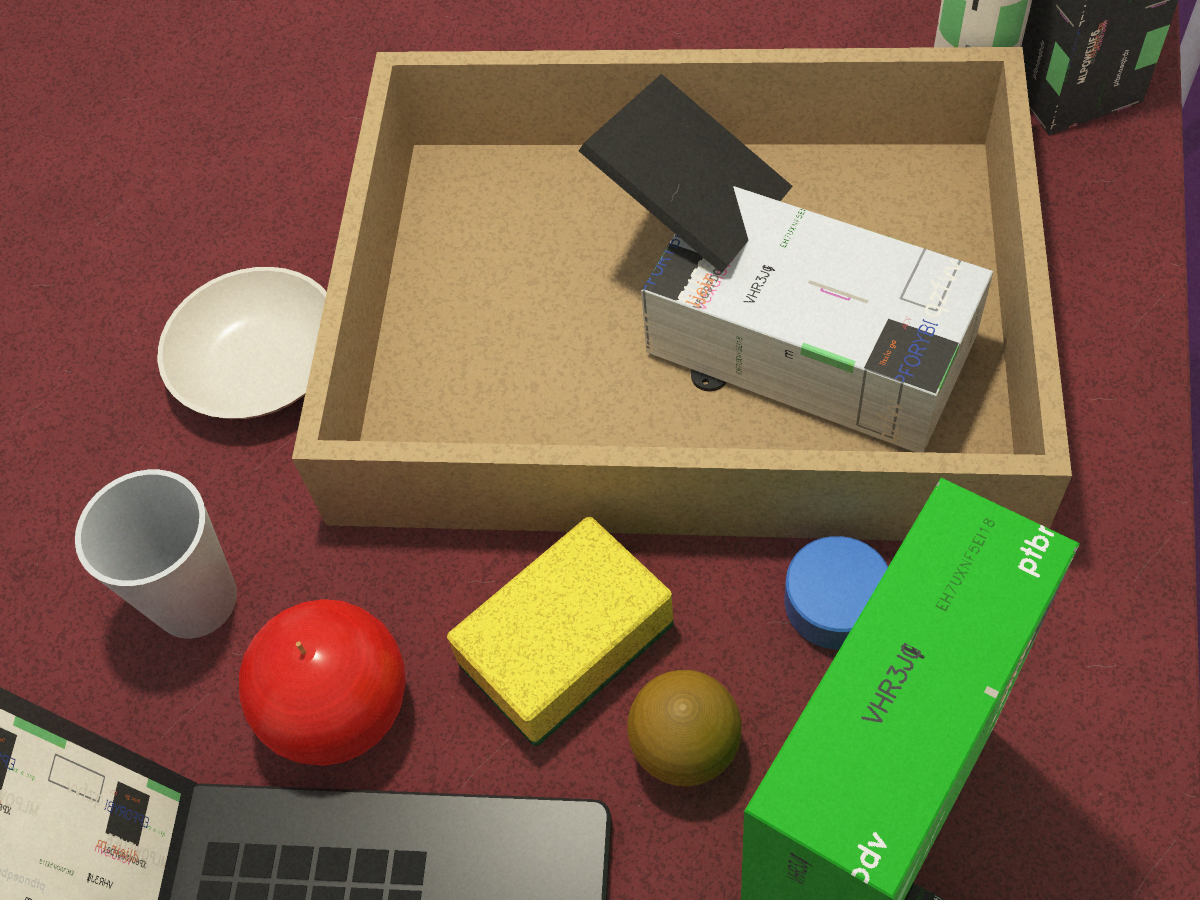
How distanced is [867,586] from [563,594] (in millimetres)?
158

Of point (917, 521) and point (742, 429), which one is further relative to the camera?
point (742, 429)

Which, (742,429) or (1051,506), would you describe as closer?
(1051,506)

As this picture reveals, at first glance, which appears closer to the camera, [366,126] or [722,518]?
[722,518]

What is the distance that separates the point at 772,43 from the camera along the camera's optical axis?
98.2 centimetres

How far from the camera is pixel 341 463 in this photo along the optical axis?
748mm

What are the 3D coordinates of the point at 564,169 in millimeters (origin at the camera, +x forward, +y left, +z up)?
(933, 23, 185)

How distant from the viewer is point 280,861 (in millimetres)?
700

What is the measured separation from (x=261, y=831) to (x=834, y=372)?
383 millimetres

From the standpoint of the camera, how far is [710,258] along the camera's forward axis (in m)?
0.79

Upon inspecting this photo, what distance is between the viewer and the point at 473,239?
2.978 ft

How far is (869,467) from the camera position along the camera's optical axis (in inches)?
28.26

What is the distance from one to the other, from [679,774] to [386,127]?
0.44m

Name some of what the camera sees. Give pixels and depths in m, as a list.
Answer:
- tile [683,169]: 0.813 m
- sponge [562,629]: 0.723 m

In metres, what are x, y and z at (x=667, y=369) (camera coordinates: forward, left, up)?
(0.845, -0.040, 0.048)

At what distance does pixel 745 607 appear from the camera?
765mm

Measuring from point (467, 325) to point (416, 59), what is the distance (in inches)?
6.86

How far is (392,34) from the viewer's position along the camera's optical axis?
1015 millimetres
